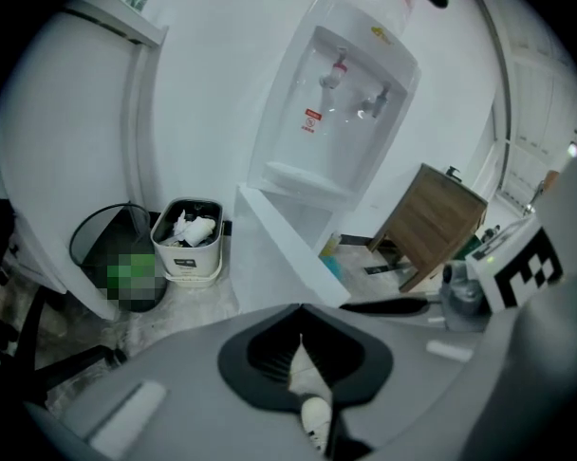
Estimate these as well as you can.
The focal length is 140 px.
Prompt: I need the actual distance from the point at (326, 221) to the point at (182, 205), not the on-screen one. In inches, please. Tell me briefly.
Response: It's about 20.8 inches.

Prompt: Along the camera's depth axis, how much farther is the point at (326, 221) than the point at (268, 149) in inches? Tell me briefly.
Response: 7.5 inches more distance.

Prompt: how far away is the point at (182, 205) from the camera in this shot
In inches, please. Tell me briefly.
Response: Close to 18.7 inches.

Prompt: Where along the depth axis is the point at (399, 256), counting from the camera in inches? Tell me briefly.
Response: Looks like 42.3 inches.

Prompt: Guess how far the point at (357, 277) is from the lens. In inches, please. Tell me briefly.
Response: 28.9 inches from the camera.

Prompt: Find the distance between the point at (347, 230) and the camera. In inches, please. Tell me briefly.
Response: Roughly 34.2 inches from the viewpoint.

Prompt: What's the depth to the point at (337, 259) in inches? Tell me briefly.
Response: Estimated at 31.5 inches.

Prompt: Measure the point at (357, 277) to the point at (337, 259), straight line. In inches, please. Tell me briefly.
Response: I'd say 6.1 inches.

